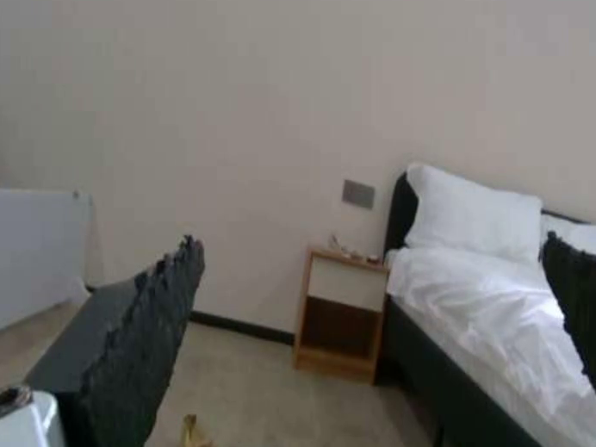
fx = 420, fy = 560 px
Input: For this image, determine the depth of point <391, 117>. [m] Number only.
Output: 2.28
Input: Work out how far point <307, 151> is from the camera's viewpoint. [m] Number only.
Output: 2.29
Input: From point <391, 117>, how far is point <243, 339>, in m? Number only.
Output: 1.20
Input: Quick one: depth of point <434, 220>, in m? Number only.
Output: 2.07
Input: Point <463, 179> — depth, in m? Number only.
Output: 2.20
